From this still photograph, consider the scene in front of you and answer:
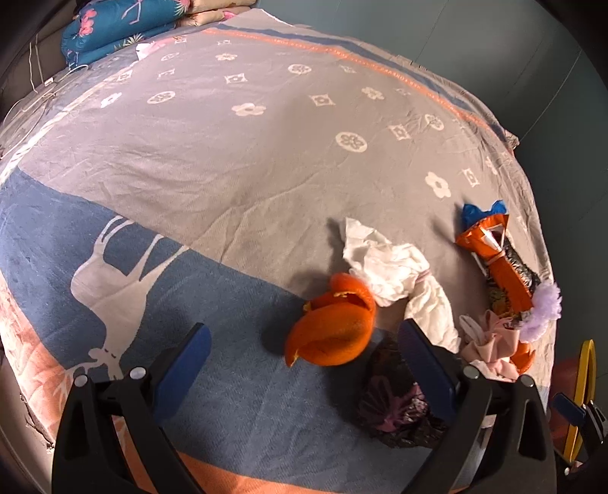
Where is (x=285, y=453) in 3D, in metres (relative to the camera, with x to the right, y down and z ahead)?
(-0.012, 0.122, 0.109)

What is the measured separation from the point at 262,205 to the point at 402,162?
206mm

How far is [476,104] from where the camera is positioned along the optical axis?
47.9 cm

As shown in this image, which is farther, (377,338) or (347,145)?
(347,145)

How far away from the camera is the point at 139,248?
145 mm

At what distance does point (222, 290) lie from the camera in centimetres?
15.3

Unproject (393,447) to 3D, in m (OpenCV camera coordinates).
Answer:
(0.056, 0.118, 0.103)

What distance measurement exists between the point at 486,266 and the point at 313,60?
1.709 feet

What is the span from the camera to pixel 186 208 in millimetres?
176

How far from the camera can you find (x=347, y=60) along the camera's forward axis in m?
0.423

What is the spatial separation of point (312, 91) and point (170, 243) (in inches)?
13.11

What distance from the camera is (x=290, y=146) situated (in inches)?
9.60

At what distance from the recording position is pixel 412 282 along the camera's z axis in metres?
0.168

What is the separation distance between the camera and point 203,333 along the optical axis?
0.105 metres

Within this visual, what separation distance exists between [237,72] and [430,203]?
389 millimetres

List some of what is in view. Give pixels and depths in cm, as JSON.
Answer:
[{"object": "black crumpled bag", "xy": [395, 402], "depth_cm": 10.6}, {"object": "orange snack wrapper", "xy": [501, 262], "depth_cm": 18.8}, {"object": "orange peel", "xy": [334, 326], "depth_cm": 12.3}]

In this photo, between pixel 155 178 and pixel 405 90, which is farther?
pixel 405 90

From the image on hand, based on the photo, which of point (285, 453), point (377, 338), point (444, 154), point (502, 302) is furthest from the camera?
point (444, 154)
